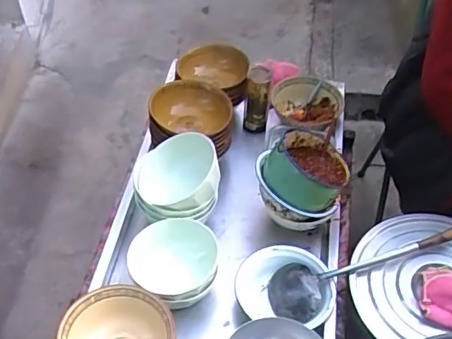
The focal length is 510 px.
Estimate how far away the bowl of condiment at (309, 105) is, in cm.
136.0
